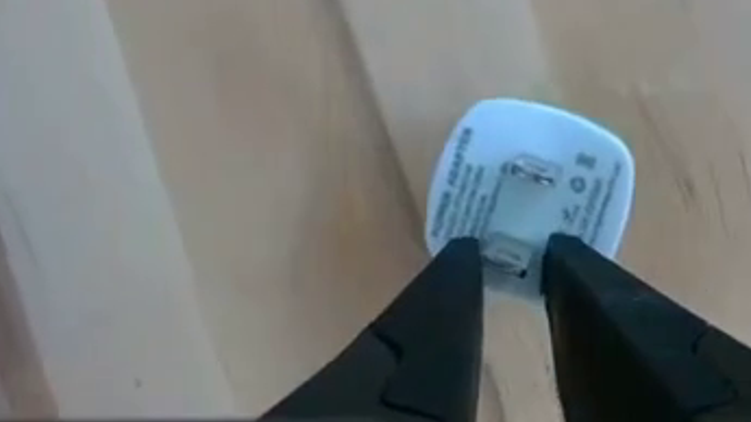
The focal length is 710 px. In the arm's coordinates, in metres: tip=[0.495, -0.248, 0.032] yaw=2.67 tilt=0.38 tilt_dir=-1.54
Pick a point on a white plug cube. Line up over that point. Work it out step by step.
White plug cube: pixel (532, 177)
Where the gripper would land: (526, 274)
Gap right in the image ≈ 0.001 m
Gap up in the image ≈ 0.015 m
Image right, in the arm's axes = (cos(yaw), sin(yaw)) = (cos(2.67), sin(2.67)) = (-0.891, 0.454)
Image up, in the arm's axes = (-sin(yaw), cos(yaw)) = (-0.454, -0.891)
Move = gap right × image right + gap up × image up = 0.001 × (-0.891, 0.454) + 0.015 × (-0.454, -0.891) = (-0.008, -0.013) m
Goal = tip + move = (0.495, -0.248) + (-0.008, -0.013) = (0.487, -0.261) m
Distance to move = √((-0.008)² + (-0.013)²) = 0.015 m
Lined up to begin with (within 0.02 m)? 0.015 < 0.02, so yes
